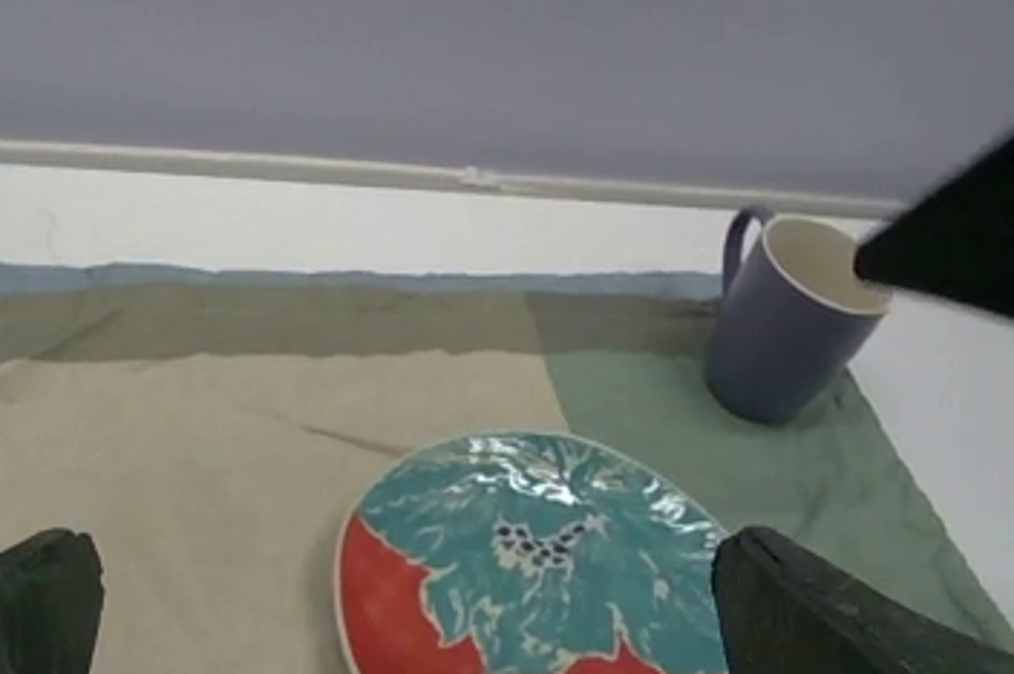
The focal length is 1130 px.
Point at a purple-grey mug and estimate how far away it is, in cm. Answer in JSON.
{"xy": [799, 315], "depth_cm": 60.2}
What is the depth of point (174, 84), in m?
0.680
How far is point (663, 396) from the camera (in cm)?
65.4
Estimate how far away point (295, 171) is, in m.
0.721
